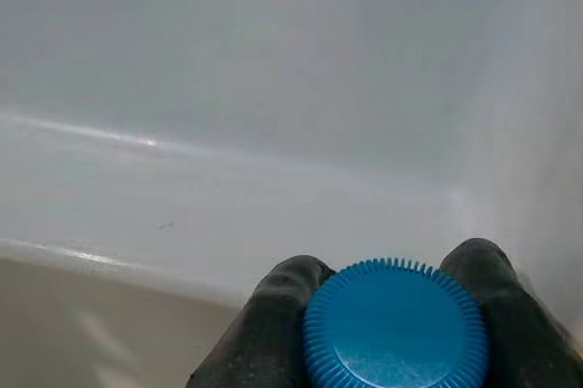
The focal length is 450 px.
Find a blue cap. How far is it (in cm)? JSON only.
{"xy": [396, 340], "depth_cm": 6.8}
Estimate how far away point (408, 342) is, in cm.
6.8
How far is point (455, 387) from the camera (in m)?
0.065
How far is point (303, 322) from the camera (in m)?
0.071
